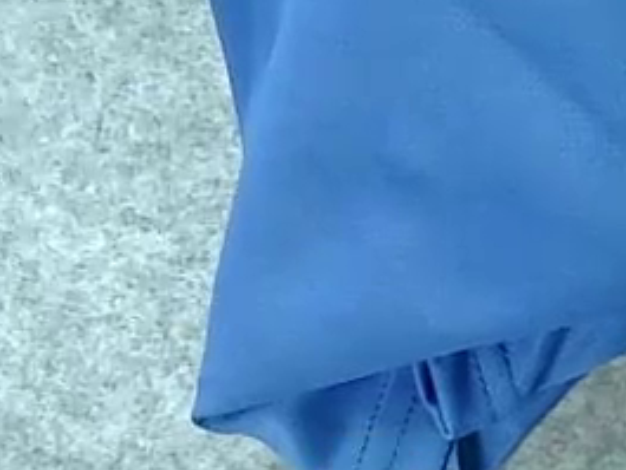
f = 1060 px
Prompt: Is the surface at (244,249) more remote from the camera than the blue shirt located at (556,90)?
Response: Yep.

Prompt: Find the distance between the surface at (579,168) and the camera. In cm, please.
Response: 17.4 cm.

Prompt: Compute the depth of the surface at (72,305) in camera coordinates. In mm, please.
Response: 269 mm.

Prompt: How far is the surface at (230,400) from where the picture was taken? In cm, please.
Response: 22.0 cm.

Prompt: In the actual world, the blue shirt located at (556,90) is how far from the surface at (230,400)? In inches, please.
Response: 3.7 in.

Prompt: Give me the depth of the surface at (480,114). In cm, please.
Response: 18.0 cm.

